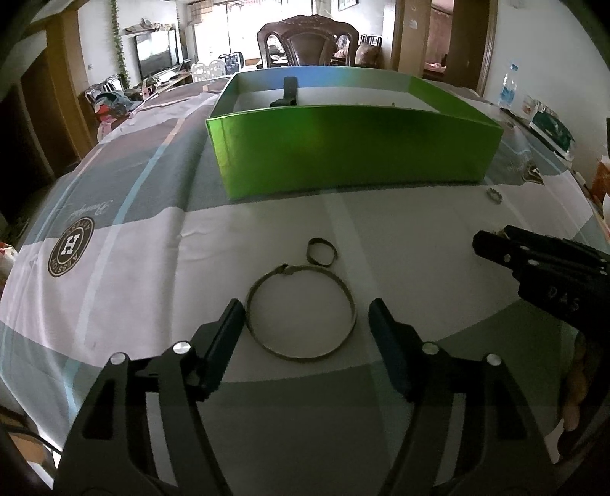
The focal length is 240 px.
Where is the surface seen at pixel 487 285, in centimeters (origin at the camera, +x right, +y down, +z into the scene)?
(13.1, 3.2, 13.0)

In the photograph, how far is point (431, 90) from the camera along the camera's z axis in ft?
0.82

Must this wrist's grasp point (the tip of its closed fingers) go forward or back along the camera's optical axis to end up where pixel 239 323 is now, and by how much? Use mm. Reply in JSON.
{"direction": "back", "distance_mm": 26}

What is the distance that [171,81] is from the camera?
292.9 cm

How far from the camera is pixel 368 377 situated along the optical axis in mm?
101

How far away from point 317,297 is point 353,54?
1.12m

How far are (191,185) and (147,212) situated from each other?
5.1 cm

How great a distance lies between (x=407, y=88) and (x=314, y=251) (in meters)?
0.34

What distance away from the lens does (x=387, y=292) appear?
132mm

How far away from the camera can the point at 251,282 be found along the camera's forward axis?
0.450ft

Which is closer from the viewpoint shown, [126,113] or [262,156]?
[262,156]

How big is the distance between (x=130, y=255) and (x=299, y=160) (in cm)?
15.3

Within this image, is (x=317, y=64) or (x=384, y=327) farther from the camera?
(x=317, y=64)

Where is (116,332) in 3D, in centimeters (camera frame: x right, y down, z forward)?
(-12.4, 6.0, 10.8)

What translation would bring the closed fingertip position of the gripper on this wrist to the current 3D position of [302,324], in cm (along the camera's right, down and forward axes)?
(-0.1, 1.0, -1.0)

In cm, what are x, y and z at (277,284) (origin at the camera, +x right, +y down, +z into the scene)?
(-1.7, 2.5, 13.7)

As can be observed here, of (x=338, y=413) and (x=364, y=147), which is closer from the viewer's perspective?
(x=338, y=413)

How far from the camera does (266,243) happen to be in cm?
15.6

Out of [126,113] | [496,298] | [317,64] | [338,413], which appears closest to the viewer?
[338,413]

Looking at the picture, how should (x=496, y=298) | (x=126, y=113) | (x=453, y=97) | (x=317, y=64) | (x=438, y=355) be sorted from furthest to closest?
(x=126, y=113) → (x=317, y=64) → (x=453, y=97) → (x=496, y=298) → (x=438, y=355)

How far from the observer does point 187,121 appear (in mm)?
315

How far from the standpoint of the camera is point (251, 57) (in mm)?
4164

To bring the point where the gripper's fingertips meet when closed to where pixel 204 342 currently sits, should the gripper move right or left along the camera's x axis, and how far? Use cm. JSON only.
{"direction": "left", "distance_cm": 3.8}

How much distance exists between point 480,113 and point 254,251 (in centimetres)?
27.5

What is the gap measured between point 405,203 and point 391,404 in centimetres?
15.0

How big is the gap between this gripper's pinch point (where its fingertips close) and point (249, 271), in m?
0.04

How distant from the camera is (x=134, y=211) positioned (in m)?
0.18
